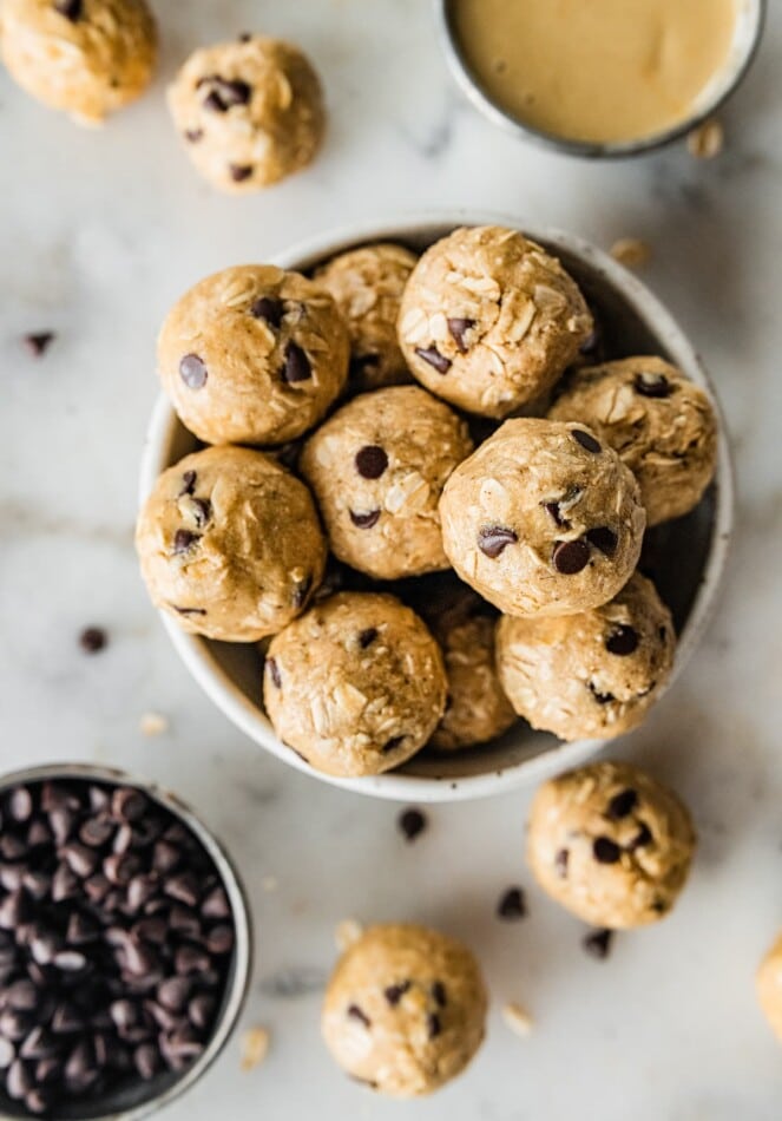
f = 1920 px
pixel (329, 535) observed depth = 39.5 cm
the round ball of dough at (541, 518)-to-white ceramic bowl at (674, 542) depth gap = 7.1 cm
the bowl of protein balls at (434, 502) depth (from camera) = 38.7 cm
estimated 3D distance, the white ceramic bowl at (674, 542) to pixel (329, 535) = 8.4 cm
pixel (225, 811) distance from viewpoint = 49.0 cm
